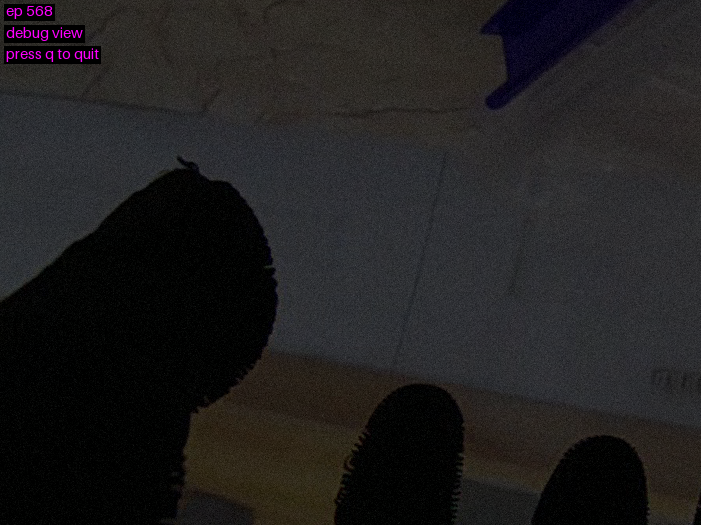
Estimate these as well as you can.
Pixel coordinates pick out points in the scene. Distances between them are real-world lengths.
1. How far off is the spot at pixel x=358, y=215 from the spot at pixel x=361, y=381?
Roughly 9.0 cm.
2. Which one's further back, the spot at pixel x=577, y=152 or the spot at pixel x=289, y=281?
the spot at pixel x=289, y=281
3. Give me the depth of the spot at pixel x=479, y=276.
Maybe 43.2 cm.
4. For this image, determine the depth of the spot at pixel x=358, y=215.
The camera is 46.8 cm from the spot at pixel x=358, y=215.
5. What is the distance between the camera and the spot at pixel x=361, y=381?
44.0 cm, roughly.
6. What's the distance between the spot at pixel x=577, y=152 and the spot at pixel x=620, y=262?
Around 5.7 cm, point to point.
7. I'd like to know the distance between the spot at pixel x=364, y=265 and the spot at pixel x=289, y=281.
Approximately 4.4 cm.
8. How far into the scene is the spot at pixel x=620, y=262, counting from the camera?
Roughly 40.2 cm.
